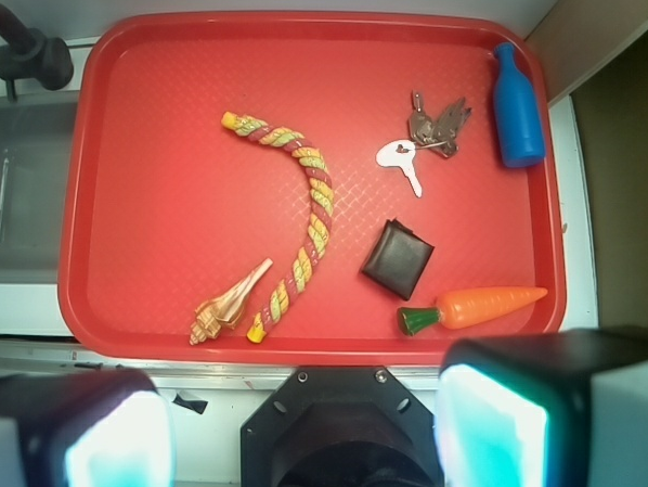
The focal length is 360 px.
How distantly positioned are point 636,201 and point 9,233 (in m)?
0.556

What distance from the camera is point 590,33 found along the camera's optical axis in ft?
0.903

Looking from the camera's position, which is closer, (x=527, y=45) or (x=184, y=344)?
(x=184, y=344)

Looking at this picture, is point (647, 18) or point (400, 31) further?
point (400, 31)

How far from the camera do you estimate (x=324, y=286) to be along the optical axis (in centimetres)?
29.7

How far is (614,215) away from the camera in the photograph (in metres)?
0.321

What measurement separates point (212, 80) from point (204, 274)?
0.572 ft

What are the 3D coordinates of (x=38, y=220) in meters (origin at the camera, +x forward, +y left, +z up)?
(0.292, 0.252, 0.020)

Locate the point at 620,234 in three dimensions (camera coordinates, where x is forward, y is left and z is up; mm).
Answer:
(317, -272, 8)

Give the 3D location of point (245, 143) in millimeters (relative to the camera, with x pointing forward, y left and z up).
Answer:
(308, 68, 87)

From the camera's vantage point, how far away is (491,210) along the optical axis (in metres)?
0.323

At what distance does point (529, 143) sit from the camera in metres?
0.312

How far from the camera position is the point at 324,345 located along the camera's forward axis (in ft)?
0.927

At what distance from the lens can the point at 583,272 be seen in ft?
1.109

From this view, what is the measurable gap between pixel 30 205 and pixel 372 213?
303 mm

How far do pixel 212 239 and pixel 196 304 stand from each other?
55mm

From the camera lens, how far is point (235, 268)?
0.294m

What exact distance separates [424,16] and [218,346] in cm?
34.7

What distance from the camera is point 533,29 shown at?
342 mm

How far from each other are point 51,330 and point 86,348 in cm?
3.7
